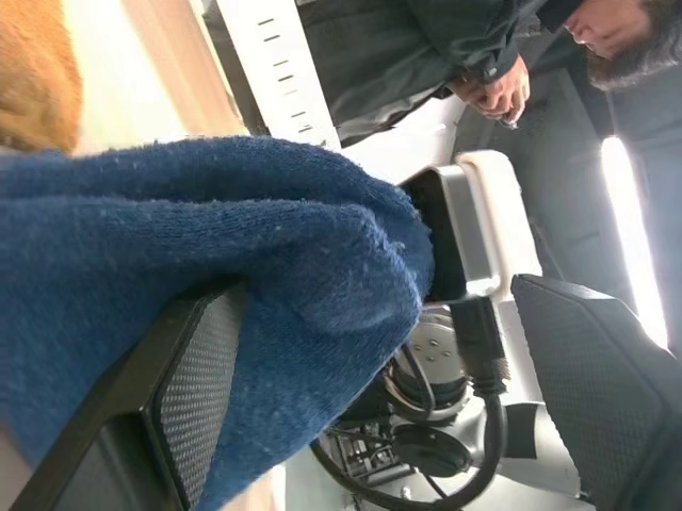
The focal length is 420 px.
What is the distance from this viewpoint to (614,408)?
64mm

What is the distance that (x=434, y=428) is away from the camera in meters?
0.298

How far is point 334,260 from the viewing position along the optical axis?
94 mm

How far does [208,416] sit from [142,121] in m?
0.197

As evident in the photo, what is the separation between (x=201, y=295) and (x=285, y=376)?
45mm

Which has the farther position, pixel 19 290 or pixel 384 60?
pixel 384 60

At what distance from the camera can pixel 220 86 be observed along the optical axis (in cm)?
51.7

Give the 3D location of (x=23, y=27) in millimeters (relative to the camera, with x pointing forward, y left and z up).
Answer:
(123, 95, 69)

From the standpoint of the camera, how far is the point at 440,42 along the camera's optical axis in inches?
31.58

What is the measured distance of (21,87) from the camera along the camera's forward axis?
4.57 inches

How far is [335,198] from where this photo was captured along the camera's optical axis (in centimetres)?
10.0

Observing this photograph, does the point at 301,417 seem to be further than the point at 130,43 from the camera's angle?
No

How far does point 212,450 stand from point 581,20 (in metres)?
1.080

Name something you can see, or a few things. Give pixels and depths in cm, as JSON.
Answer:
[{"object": "blue sock", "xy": [214, 266], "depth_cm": 8.9}]

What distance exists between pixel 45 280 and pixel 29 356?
1.8 centimetres

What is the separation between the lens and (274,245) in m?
0.090

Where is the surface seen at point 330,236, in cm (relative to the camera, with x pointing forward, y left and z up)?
(9.0, 0.2, 0.4)

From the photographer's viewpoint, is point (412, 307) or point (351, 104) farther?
point (351, 104)
